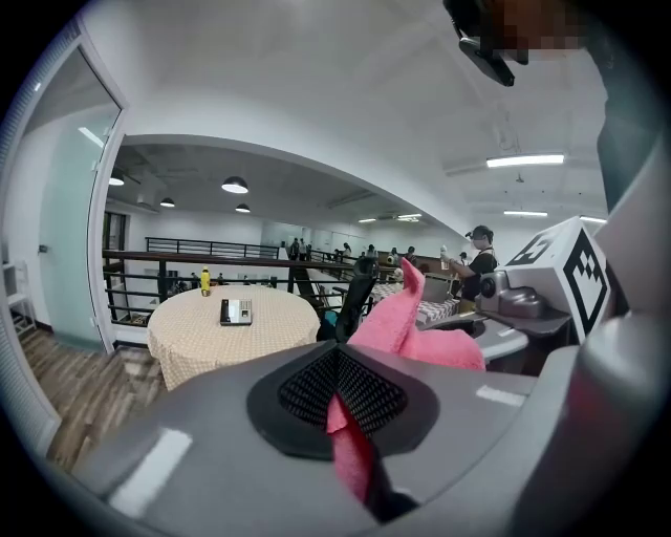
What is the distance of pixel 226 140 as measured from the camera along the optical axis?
4.215 ft

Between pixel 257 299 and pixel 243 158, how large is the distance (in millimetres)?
5225

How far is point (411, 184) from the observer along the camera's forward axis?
2967 millimetres

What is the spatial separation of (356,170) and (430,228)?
6.075 metres

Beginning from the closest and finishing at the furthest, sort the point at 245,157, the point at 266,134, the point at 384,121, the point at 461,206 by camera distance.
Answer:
the point at 266,134 < the point at 384,121 < the point at 245,157 < the point at 461,206

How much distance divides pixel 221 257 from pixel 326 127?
2.271 metres

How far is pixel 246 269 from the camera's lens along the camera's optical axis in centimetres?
769.2

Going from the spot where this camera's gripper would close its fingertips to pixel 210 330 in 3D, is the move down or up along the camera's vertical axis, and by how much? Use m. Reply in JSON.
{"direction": "down", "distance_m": 0.291}

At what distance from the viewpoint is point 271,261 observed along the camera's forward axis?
179.7cm

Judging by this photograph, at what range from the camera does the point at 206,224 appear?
610.9 centimetres

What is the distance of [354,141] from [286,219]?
6256mm

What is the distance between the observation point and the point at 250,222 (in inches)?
289.01

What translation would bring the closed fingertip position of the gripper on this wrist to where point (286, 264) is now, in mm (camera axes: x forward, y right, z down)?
(1764, -605, -58)

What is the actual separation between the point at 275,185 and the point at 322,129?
5.097m

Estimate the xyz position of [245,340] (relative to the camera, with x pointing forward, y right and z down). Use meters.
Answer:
(0.670, -0.440, 0.368)

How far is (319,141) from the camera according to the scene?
6.071 feet

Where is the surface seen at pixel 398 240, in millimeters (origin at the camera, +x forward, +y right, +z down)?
(7800, 3270, -1273)

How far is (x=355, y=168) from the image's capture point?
2187mm

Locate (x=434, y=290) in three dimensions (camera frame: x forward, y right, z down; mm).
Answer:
(1751, 1218, 306)

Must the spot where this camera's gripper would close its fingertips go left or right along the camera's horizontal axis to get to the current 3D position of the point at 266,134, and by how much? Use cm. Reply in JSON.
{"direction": "left", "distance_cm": 83.5}

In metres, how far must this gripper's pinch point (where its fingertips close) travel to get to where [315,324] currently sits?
0.911

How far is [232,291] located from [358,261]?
1.169m

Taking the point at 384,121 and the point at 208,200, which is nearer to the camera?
the point at 384,121

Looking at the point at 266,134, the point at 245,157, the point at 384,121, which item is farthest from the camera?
the point at 245,157

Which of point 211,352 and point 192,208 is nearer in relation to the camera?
point 211,352

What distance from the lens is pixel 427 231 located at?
6777mm

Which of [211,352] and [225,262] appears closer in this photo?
[211,352]
